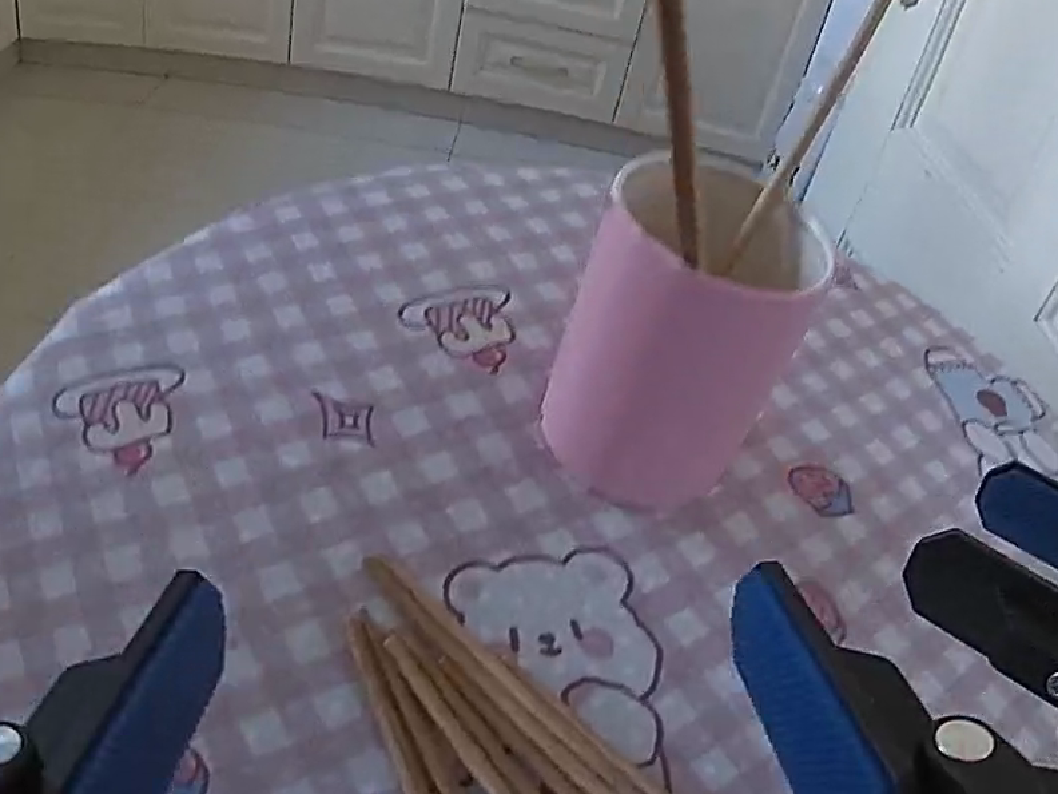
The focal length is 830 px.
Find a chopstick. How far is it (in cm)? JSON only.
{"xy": [774, 198], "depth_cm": 27.9}
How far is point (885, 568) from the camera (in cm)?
29.9
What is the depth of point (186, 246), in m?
0.371
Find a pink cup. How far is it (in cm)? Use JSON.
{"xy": [669, 361], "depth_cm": 25.7}
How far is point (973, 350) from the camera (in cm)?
42.0
